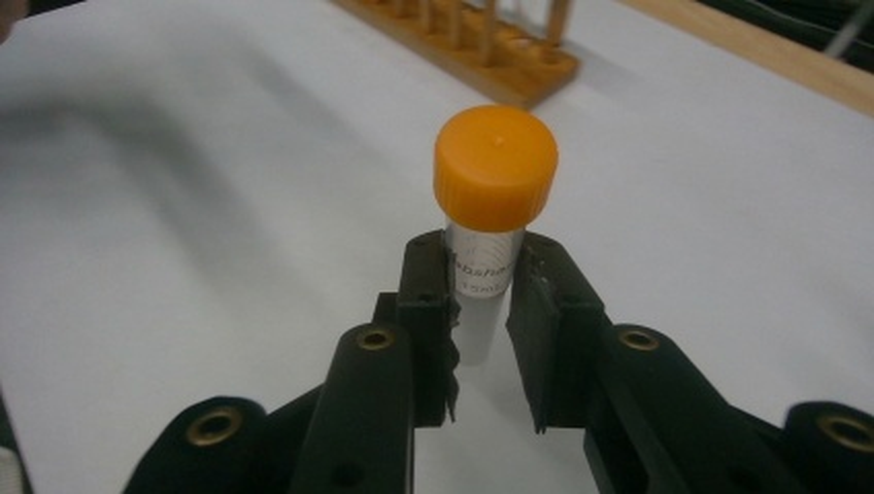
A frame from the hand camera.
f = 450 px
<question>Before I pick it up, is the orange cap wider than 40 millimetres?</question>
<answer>no</answer>
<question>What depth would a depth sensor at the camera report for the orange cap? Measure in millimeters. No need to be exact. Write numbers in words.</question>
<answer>sixty-four millimetres</answer>
